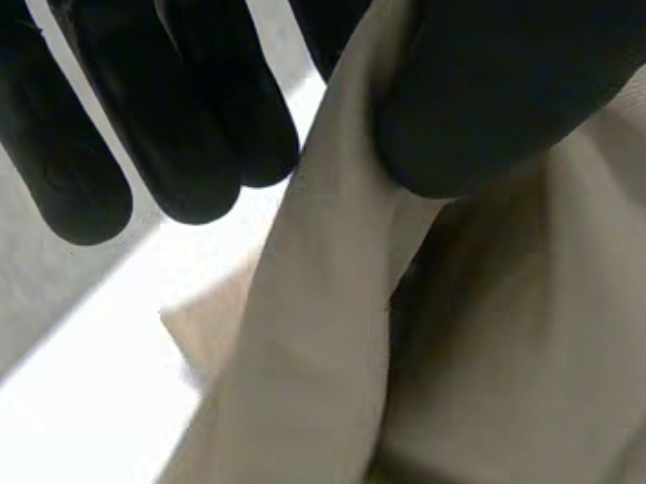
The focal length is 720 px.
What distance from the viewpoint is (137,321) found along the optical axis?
1.799ft

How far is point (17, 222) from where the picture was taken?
25.36 inches

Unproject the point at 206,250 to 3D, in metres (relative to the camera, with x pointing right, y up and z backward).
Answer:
(-0.097, -0.007, -0.587)

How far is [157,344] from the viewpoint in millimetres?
489

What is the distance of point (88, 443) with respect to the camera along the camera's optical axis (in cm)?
43.1

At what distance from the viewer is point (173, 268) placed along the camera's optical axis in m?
0.60

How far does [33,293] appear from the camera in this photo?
651mm

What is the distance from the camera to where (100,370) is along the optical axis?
51.2cm

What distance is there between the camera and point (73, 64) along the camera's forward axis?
686mm

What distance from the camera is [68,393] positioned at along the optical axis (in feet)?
1.68

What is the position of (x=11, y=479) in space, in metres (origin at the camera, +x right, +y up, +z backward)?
(-0.201, -0.154, -0.451)

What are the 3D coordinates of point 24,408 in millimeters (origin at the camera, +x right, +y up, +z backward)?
(-230, -129, -539)
